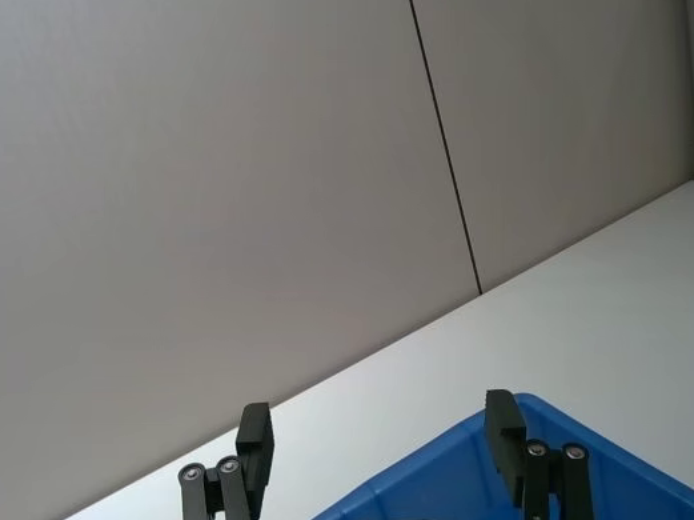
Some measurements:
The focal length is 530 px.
### How do point column 159, row 159 and point column 257, row 476 compare, which is closer to the camera?
point column 257, row 476

### So how far away from us is point column 188, row 7 in this picture?
about 45.1 cm

### Compare point column 129, row 471 with point column 540, row 288: which one is closer to the camera?
point column 129, row 471

### Tell me the distance from the viewpoint to point column 299, row 416.
about 51.1 cm

### Looking at this photo, what's the depth of point column 470, row 288?
about 64.1 cm

### Please give distance of point column 129, row 471 from point column 188, row 7.
about 42.3 cm

### Calculate the distance from point column 159, row 159 to point column 257, row 476.
about 37.0 cm

### Estimate the real-world distance between point column 540, row 288 and point column 299, row 416.
about 31.5 cm

